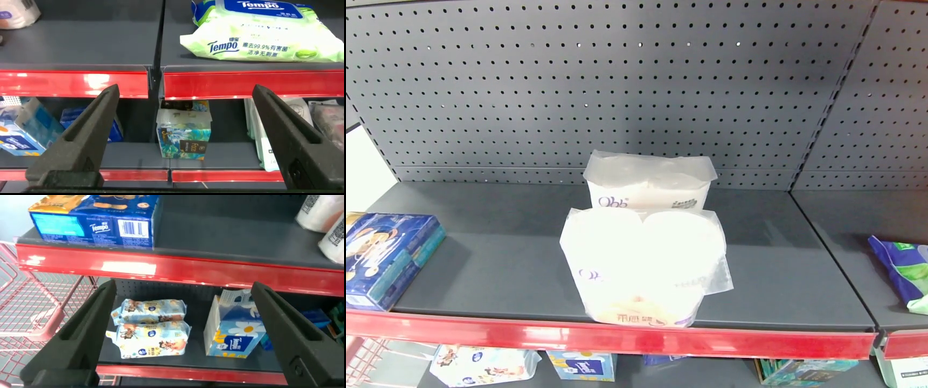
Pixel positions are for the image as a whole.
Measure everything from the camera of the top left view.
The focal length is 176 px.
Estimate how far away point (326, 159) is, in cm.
6.8
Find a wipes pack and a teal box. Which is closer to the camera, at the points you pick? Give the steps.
Wipes pack: pixel (252, 32), depth ≈ 21.3 cm
Teal box: pixel (182, 131), depth ≈ 43.7 cm
Depths: 21.3 < 43.7
Closer to the camera: wipes pack
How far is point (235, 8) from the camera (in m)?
0.23
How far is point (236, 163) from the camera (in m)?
0.57
